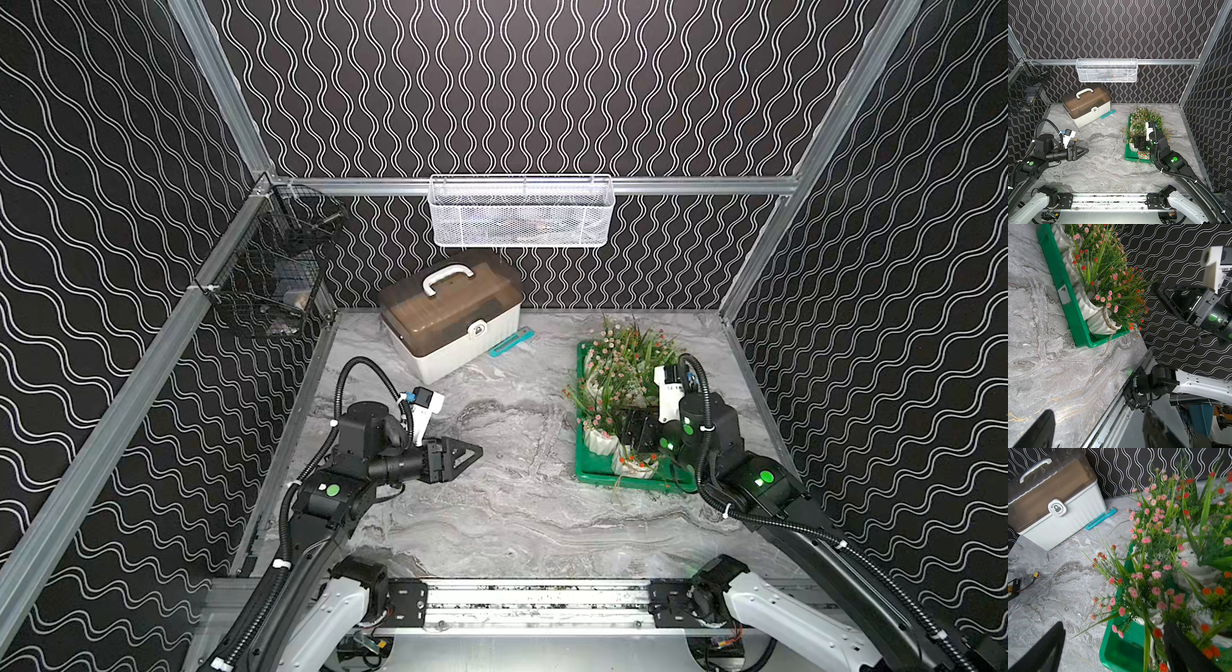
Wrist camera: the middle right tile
tool tip to the potted gypsophila at (1097, 323) (m): 0.31
gripper advance to level with the storage box at (1053, 260) (m): 0.37
lateral move to align with the storage box at (1053, 260) (m): left 0.12
